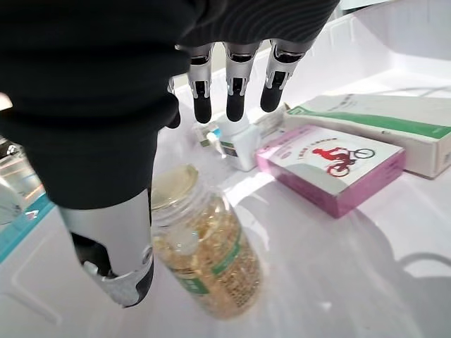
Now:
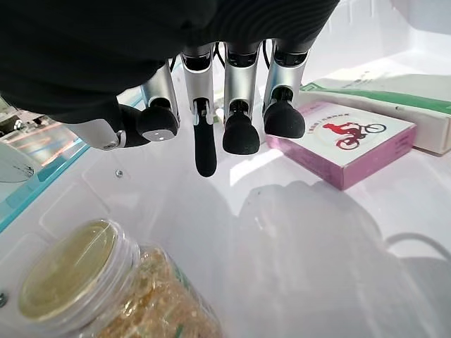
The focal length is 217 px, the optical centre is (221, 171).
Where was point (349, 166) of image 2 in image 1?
[341, 194]
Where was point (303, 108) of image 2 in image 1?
[291, 132]
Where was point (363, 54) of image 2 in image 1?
[346, 77]
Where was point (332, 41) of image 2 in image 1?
[316, 65]
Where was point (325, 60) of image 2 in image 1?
[310, 84]
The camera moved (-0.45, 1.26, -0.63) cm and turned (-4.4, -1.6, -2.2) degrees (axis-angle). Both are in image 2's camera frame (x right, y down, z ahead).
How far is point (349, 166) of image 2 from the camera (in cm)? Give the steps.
In image 1: (341, 194)
Lens distortion: small
Corrected for the turn = (341, 194) rotated by (4.4, 1.6, 2.2) degrees = (348, 182)
Shift in y = 182 - 166 = 16 px
Pixels from centre = 182 - 171 = 11 px
Depth = (focal length * move down - pixels from centre * move ahead) / shift = (217 * 1.26 - 11 * (-0.63)) / 16 = (273.42 - (-6.93)) / 16 = 280.35 / 16 = 17.5 cm
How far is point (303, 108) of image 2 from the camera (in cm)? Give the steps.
In image 1: (291, 132)
Lens distortion: small
Corrected for the turn = (291, 132) rotated by (4.4, 1.6, 2.2) degrees = (301, 117)
Shift in y = 117 - 108 = 9 px, too small to triangulate
Depth by eye: about 26.9 cm
